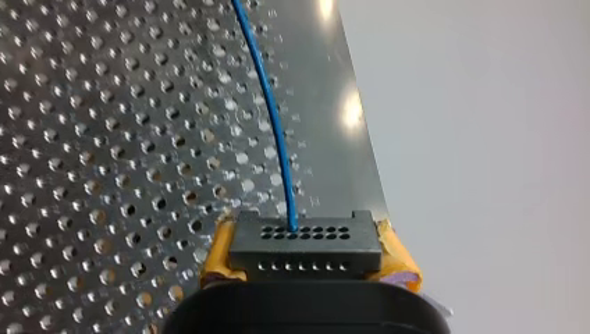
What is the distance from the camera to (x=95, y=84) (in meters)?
0.289

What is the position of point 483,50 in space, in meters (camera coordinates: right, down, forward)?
(0.145, -0.100, 0.328)

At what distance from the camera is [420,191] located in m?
0.313

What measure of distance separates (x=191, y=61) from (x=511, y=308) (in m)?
0.293

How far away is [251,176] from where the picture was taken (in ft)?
0.944

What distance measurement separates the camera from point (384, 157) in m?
0.312

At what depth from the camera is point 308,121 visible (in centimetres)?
29.7

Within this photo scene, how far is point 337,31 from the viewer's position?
309mm

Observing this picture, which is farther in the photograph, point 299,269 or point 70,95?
point 70,95

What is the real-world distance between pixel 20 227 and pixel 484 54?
1.158 feet

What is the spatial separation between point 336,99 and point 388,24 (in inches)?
3.01

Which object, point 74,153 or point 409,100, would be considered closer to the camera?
point 74,153

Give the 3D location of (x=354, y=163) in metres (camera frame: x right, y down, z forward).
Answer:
(0.041, -0.011, 0.296)

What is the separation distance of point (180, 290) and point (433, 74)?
0.241 m

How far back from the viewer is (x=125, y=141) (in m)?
0.283

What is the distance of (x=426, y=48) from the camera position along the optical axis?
32.3 centimetres

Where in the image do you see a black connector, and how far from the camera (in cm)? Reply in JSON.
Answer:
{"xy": [306, 241], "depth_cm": 11.2}
